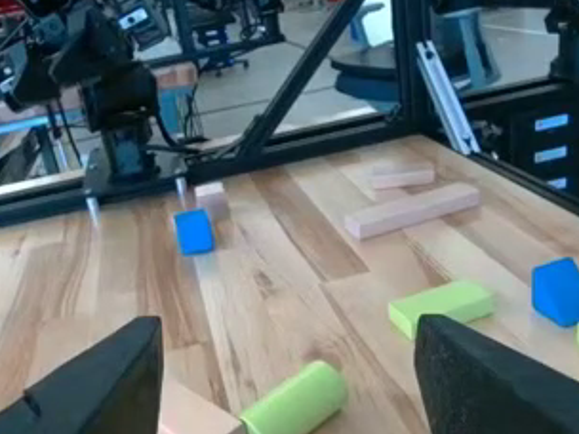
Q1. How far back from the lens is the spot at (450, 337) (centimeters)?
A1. About 9.6 cm from the camera.

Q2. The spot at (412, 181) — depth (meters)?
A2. Around 0.650 m.

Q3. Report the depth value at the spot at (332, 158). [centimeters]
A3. That's 76.0 cm.

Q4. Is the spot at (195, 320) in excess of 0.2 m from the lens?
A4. yep

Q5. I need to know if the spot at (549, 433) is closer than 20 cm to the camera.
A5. yep

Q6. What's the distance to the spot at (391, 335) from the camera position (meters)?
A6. Its depth is about 0.406 m.

